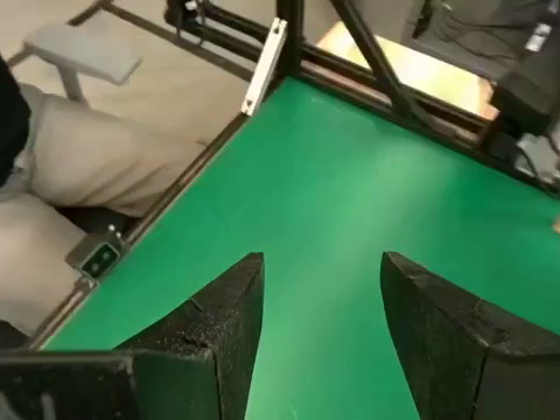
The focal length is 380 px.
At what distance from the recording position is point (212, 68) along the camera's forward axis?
192.8 cm

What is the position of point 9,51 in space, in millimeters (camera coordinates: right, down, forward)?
(-1377, -807, 1977)

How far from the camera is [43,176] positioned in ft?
2.537

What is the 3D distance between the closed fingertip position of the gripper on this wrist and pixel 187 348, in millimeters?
58

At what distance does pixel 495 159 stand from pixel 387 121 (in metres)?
0.170

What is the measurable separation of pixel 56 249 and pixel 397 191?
1.986 feet

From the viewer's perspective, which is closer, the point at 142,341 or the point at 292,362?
the point at 142,341

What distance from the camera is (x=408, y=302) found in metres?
0.087

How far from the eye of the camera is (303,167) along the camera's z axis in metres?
0.568

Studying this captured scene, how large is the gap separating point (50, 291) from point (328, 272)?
511 mm

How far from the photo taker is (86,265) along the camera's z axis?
451mm

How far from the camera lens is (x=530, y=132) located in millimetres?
475

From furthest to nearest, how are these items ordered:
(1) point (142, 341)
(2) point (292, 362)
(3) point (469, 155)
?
(3) point (469, 155), (2) point (292, 362), (1) point (142, 341)

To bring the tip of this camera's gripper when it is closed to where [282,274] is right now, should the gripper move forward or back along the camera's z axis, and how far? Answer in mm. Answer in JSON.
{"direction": "forward", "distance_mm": 376}

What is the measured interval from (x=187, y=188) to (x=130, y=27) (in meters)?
1.963

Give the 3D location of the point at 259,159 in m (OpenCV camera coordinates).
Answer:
(-0.030, -0.077, 0.578)

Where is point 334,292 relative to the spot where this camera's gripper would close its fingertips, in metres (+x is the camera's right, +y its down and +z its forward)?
(0.053, 0.084, 0.363)

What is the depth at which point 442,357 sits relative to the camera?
72 mm

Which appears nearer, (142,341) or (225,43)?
(142,341)

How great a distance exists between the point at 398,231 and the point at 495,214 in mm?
143

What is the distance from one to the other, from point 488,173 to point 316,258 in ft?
0.964

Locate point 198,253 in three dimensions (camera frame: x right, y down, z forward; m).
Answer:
(-0.105, 0.057, 0.502)

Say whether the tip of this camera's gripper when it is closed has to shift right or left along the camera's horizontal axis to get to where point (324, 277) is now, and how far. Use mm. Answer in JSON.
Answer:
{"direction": "right", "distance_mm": 43}

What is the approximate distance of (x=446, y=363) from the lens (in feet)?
0.235

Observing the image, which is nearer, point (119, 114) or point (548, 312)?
point (548, 312)

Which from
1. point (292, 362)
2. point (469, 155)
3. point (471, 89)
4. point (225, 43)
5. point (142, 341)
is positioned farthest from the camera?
point (225, 43)

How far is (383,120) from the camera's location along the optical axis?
61.0cm
